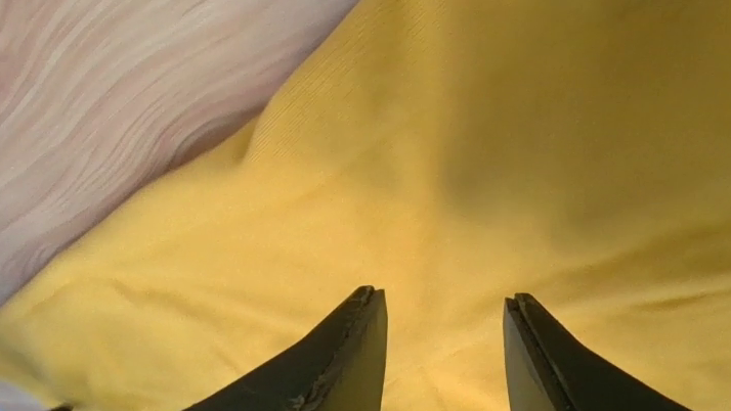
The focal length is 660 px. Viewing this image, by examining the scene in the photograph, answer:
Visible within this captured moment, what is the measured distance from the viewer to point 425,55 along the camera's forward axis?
14.2 centimetres

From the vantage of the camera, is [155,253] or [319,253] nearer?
[319,253]

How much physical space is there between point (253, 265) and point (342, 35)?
0.116 metres

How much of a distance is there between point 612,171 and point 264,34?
0.087m

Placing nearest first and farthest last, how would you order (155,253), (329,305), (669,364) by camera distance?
1. (669,364)
2. (329,305)
3. (155,253)

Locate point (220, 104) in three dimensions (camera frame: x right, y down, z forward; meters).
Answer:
(-0.039, -0.028, 0.189)

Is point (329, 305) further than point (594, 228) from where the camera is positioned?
Yes

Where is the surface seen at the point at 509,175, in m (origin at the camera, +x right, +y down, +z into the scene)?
(0.034, -0.007, 0.154)

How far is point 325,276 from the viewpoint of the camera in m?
0.226

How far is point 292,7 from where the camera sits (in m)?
0.151

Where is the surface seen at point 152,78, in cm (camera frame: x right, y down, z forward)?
(-6.0, -3.6, 19.6)

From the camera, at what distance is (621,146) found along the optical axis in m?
0.133

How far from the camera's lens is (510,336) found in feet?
0.437

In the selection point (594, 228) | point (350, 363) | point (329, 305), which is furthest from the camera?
point (329, 305)

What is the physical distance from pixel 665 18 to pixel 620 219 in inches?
1.96

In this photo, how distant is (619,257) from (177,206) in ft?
0.498

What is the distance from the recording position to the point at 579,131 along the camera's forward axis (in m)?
0.137

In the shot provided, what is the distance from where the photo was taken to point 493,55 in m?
0.135

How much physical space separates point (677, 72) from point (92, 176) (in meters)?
0.211

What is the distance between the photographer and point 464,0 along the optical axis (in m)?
0.128

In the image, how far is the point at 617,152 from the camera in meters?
0.135

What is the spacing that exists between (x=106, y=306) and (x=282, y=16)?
232mm

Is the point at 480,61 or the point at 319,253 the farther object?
the point at 319,253
